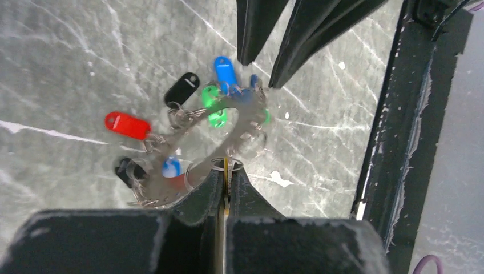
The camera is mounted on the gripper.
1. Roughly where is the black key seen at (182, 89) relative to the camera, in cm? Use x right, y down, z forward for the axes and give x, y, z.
[-6.7, -5.5, 28.0]
